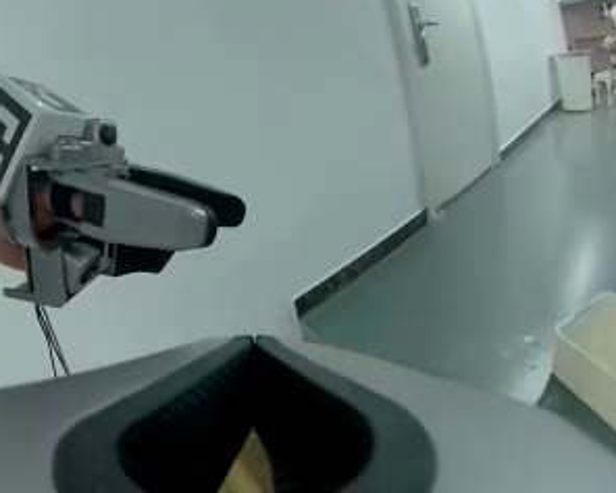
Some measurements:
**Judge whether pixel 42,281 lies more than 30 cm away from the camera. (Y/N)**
N.

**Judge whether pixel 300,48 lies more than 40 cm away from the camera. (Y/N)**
Y.

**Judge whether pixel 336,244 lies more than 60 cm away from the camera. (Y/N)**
Y.

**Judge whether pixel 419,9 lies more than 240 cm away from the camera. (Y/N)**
N.

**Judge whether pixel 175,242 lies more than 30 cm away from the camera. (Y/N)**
N.

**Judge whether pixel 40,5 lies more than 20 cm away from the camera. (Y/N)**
Y.

